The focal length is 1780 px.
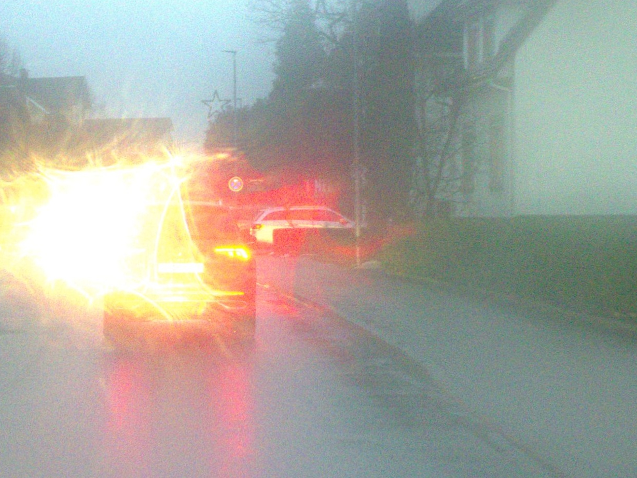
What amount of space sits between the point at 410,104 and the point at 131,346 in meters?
23.3

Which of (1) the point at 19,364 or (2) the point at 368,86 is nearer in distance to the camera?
(1) the point at 19,364

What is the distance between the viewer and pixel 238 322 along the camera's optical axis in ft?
65.5

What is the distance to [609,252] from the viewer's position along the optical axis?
20.9 metres

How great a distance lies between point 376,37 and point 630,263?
82.2 ft

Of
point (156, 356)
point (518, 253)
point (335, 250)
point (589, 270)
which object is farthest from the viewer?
point (335, 250)

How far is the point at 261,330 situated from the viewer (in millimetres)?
19960

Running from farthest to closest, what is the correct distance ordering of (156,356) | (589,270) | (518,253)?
(518,253) → (589,270) → (156,356)

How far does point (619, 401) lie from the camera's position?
13385 millimetres

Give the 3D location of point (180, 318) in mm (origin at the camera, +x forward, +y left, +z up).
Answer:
(19864, 1546, -884)

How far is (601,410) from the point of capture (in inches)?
524

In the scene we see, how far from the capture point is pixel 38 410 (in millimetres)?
13769

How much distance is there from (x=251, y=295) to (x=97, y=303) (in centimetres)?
173

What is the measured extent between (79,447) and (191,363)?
27.1ft

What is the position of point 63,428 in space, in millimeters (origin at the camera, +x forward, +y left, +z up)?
(12513, 1806, -1334)

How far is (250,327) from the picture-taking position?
1997 cm

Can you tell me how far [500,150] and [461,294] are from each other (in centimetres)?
1693

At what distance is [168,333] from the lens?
19.9 metres

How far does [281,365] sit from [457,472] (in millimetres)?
7684

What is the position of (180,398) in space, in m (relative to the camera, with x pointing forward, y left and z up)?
(19.95, 1.55, -1.78)

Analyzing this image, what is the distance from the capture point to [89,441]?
12.1 m

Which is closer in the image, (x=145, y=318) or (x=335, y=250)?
(x=145, y=318)

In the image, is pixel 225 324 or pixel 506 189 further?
pixel 506 189
